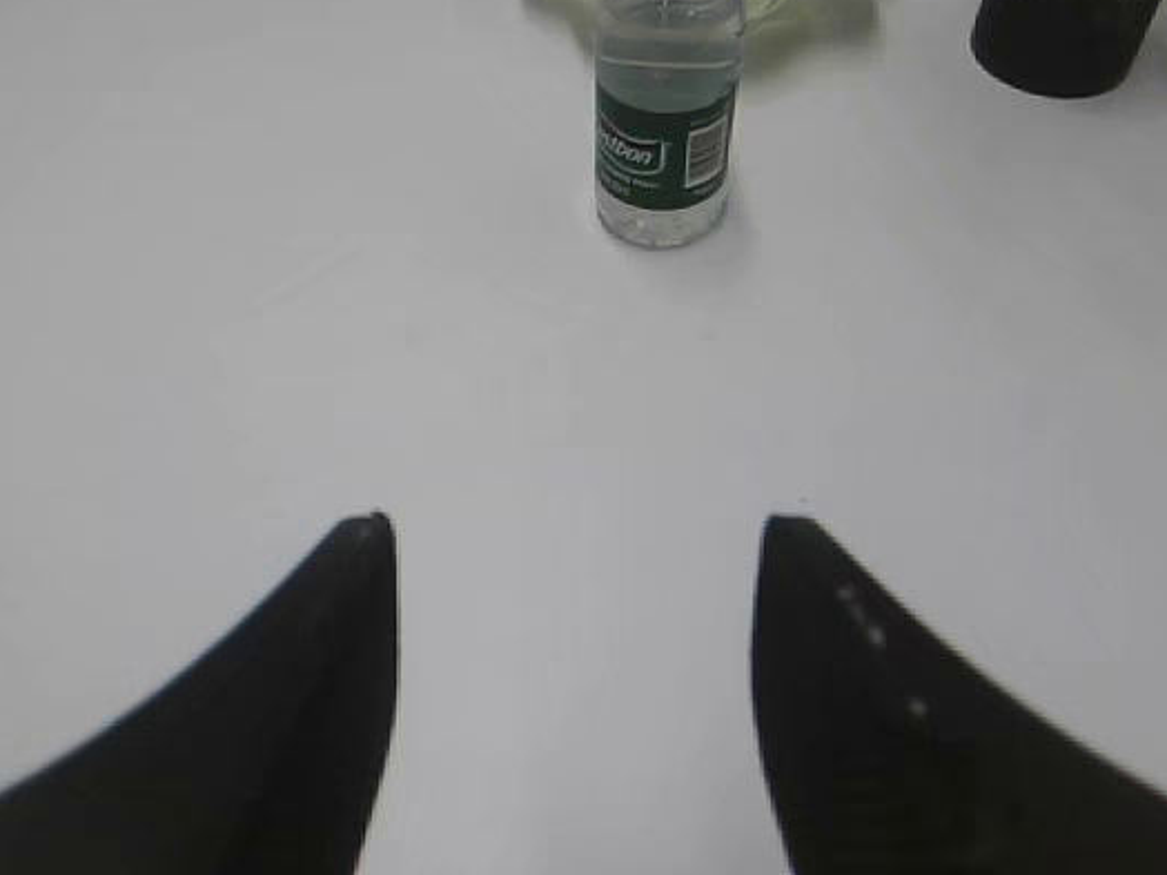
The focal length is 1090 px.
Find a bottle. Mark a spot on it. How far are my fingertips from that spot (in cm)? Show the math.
Where the fingertips would meet: at (572, 626), depth ≈ 12.0 cm
Bottle: at (669, 5), depth ≈ 40.1 cm
Forward = object depth − fingertip depth = 40.1 − 12.0 = 28.1 cm
Right of the fingertips ≈ 4.2 cm
Down from the fingertips ≈ -14.4 cm
Distance = √(forward² + right² + down²) = √(28.1² + 4.2² + (-14.4)²) = 31.9 cm
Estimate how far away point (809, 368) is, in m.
0.436
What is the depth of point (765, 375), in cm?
43.4
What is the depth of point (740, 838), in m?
0.322
